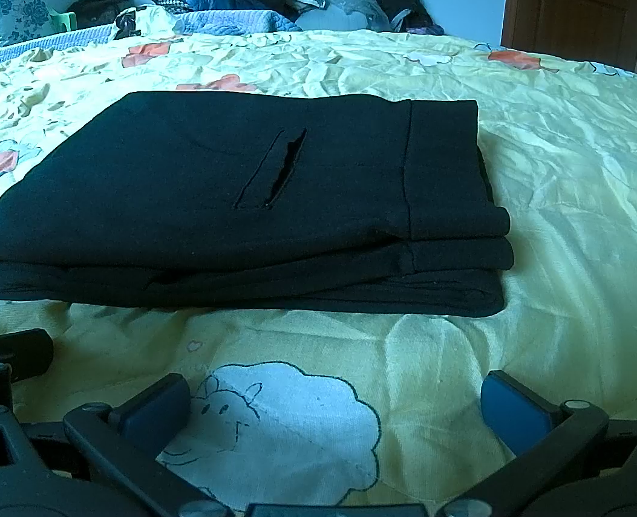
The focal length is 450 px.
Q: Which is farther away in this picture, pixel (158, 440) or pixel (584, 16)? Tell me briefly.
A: Of the pair pixel (158, 440) and pixel (584, 16), the one farther out is pixel (584, 16).
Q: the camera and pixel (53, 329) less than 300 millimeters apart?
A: yes
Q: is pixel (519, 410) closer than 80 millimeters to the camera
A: no
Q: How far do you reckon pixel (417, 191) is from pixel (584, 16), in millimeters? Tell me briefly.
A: The segment joining pixel (417, 191) and pixel (584, 16) has a length of 2461 millimeters.
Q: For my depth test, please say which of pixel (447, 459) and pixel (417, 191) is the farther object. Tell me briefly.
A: From the camera's viewpoint, the farther of pixel (447, 459) and pixel (417, 191) is pixel (417, 191).
